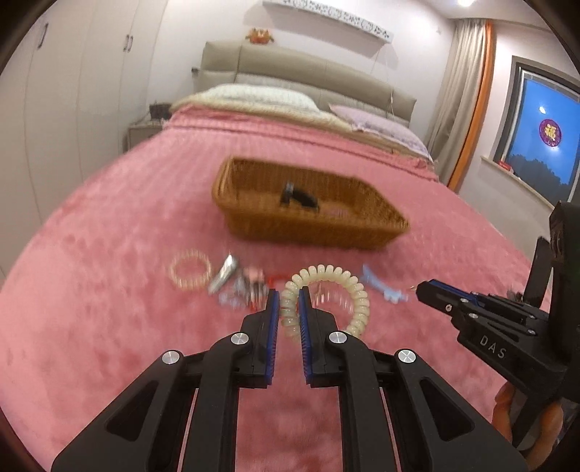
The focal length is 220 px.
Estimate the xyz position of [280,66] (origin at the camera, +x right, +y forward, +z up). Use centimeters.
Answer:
(-6.8, 131.2, 130.6)

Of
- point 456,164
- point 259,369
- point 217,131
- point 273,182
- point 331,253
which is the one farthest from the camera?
point 456,164

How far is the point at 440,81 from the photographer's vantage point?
156.6cm

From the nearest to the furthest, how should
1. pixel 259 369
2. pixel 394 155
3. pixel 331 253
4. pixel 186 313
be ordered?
pixel 259 369, pixel 186 313, pixel 331 253, pixel 394 155

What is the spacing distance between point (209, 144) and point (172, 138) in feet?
0.509

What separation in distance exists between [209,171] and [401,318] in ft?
1.479

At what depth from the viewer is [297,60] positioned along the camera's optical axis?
4.253 feet

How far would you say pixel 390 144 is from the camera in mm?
1239

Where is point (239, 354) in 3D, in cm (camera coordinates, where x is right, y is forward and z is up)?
(-1.7, 6.8, -3.9)

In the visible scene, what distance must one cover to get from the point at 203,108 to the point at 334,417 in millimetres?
1220

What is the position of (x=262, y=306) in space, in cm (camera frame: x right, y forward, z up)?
(-2.6, 21.2, -6.5)

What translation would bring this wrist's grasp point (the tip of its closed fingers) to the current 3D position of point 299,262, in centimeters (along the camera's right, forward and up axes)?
(1.3, 14.9, 0.7)

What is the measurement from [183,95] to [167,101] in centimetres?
16.3

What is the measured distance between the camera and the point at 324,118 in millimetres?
1113

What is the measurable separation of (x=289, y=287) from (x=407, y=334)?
0.179 metres

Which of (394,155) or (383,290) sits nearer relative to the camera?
(383,290)

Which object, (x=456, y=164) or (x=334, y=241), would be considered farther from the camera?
(x=456, y=164)

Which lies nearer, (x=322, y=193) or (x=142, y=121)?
(x=322, y=193)

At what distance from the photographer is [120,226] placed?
0.246 m

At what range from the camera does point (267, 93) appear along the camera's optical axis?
1056 millimetres

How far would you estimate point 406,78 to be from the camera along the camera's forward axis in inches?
61.87

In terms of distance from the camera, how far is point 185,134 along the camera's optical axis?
2.291 feet

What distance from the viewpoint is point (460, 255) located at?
41.7 cm

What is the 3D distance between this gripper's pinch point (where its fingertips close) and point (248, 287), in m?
0.104

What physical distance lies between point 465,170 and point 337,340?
7.711 feet

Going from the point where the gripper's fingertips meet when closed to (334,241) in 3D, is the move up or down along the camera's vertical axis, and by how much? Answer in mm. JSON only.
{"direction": "up", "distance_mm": 34}

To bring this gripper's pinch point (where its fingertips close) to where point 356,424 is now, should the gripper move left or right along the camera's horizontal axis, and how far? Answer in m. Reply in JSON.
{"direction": "right", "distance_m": 0.016}
